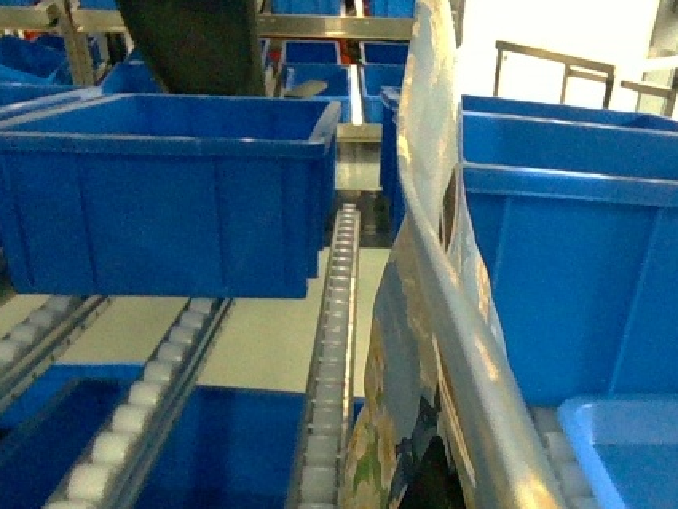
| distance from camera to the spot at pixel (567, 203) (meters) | 0.365 |
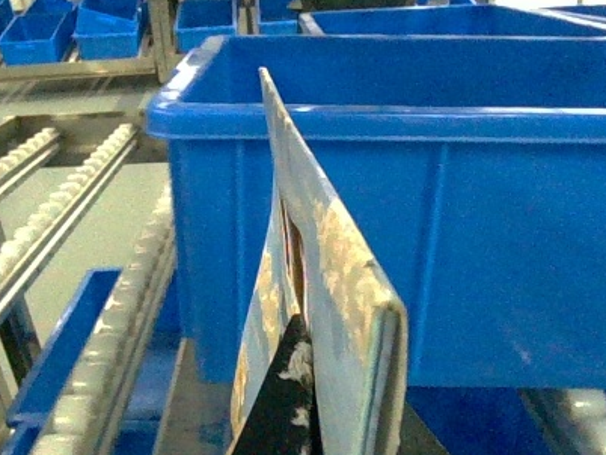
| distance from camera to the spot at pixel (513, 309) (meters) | 0.353 |
